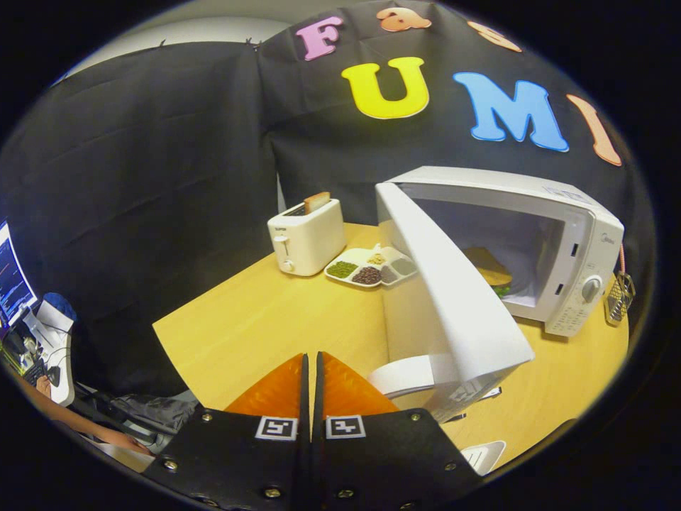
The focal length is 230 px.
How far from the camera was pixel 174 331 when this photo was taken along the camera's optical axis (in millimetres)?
411

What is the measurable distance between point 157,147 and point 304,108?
1.958 feet

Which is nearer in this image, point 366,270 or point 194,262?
point 366,270

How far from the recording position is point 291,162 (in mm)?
935

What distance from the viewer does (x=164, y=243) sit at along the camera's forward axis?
65.7cm

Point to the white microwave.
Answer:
(553, 233)

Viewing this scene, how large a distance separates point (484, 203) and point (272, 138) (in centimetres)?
98.2

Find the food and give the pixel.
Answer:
(487, 270)

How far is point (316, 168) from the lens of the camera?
2.935ft

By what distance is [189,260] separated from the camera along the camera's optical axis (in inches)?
29.51

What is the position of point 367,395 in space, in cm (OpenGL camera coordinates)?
(1.4, -7.4, -8.9)

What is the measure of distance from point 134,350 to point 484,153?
1.506m

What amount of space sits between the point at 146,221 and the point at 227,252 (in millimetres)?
372

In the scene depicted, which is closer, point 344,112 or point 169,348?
point 169,348

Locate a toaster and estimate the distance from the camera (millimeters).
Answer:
(307,237), 515 millimeters

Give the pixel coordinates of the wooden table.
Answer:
(252, 320)

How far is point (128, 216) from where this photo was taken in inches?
20.69

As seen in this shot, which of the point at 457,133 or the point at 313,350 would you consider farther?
the point at 457,133

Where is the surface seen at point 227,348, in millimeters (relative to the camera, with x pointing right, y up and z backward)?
(-203, -196, -356)

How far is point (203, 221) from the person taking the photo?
76.5 centimetres

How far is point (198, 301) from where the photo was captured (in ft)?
1.736
